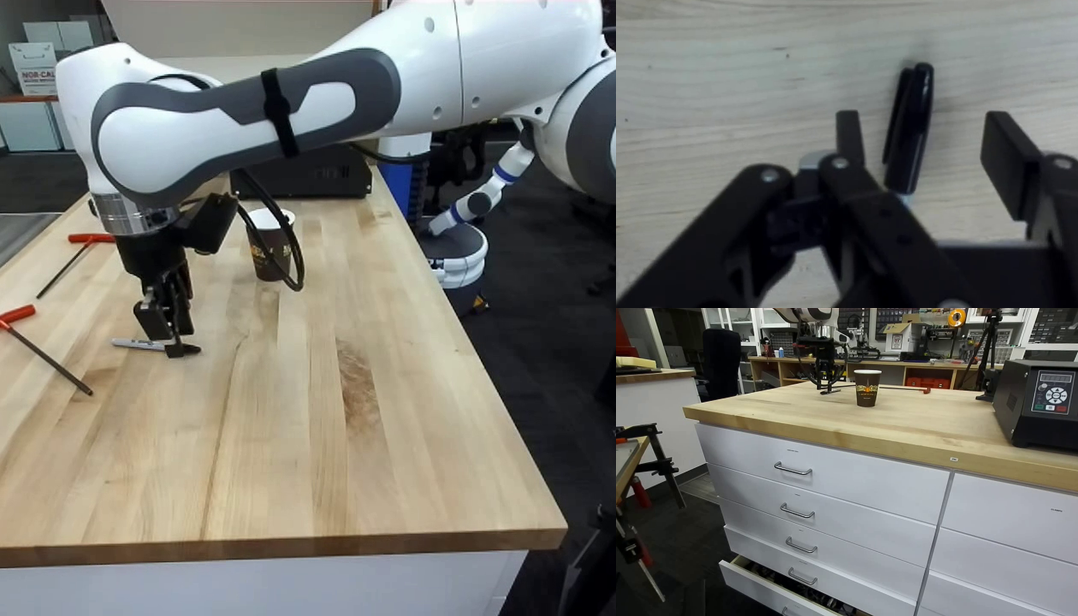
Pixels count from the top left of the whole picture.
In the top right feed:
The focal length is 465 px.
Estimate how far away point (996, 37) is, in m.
0.17
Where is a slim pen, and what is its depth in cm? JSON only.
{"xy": [913, 130], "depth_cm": 17.4}
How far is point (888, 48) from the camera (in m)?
0.17
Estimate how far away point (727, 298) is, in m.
0.08
